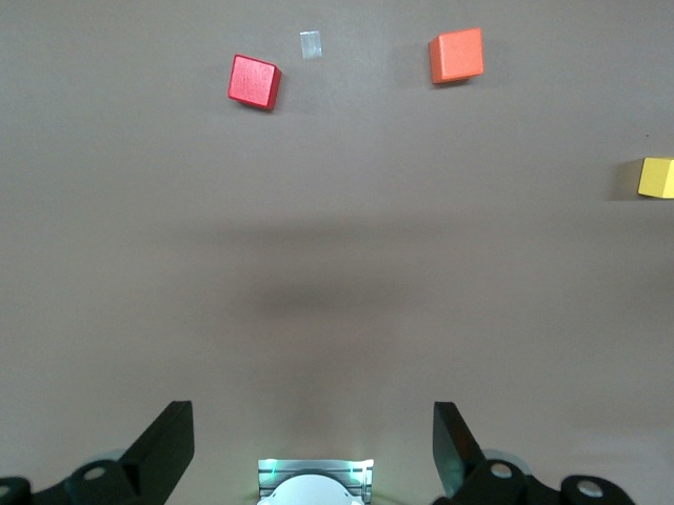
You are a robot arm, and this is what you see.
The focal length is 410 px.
Which is the more faraway one, the surface at (322, 161) or the surface at (54, 476)? the surface at (54, 476)
How much distance separates the camera from the surface at (5, 143)? Give it in mm. Roughly is fine. Say it as you would aloud. five hundred thirty-one millimetres
What's the camera's distance to the surface at (238, 242)? Give it in mm. Roughly is fine. Say it as you would aloud. five hundred seventy-eight millimetres
